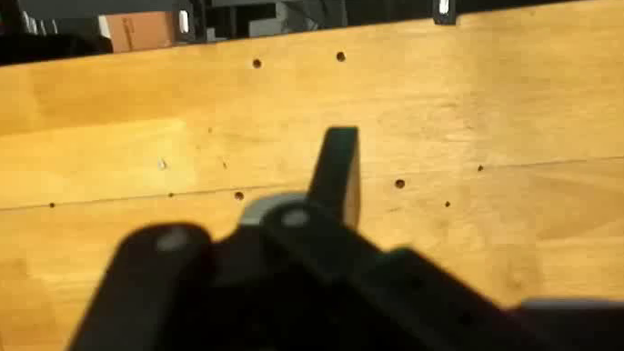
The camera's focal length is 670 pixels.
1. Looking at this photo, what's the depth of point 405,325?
The depth is 83 mm.
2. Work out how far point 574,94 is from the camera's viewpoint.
About 563 mm from the camera.
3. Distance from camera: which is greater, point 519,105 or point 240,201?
Point 240,201 is farther.
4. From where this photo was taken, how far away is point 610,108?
The camera is 557 mm from point 610,108.
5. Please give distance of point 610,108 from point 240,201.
363 mm or so.
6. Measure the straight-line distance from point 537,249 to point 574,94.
About 151 mm, straight-line.
